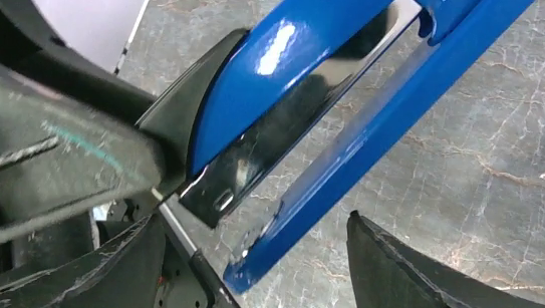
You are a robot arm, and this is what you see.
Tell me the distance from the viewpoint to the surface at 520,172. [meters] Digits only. 0.233
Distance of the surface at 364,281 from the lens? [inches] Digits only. 4.8
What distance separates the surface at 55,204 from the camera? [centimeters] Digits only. 14.0
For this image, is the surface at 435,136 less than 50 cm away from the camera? Yep.
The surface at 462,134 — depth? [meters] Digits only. 0.257
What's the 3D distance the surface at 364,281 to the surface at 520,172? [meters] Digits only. 0.155
